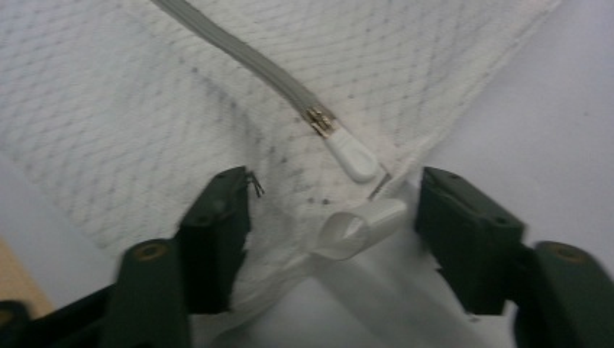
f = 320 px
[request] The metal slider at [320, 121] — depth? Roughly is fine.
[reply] 10 centimeters.
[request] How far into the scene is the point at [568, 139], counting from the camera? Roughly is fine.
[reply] 12 centimeters.
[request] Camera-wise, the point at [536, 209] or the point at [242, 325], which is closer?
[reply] The point at [242, 325].
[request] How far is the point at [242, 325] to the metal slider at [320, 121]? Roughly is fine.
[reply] 7 centimeters.
